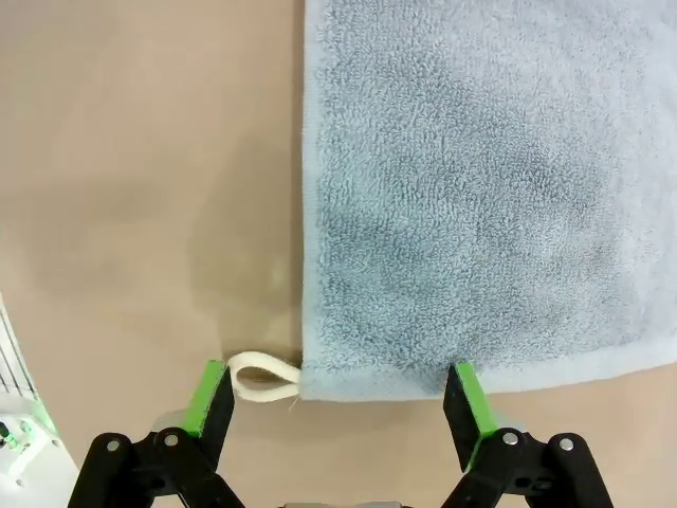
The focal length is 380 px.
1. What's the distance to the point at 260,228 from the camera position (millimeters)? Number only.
130
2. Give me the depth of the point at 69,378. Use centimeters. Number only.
15.4
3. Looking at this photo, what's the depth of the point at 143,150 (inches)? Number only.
4.7
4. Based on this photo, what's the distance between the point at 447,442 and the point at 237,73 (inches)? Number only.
7.1
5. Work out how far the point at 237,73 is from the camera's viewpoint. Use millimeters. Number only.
112
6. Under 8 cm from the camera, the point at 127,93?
no
